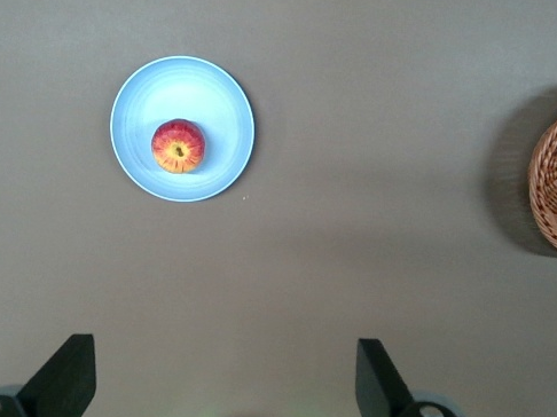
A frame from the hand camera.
[request] How far left/right must the TCP travel to sit in line with the apple at [178, 140]?
1. 8.9 cm to the right
2. 8.9 cm to the left
[reply] 2. 8.9 cm to the left
[request] How far past the fingertips, in the pointing direction, is the apple at [178, 140]?
1. 42.1 cm
2. 21.0 cm
[reply] 1. 42.1 cm
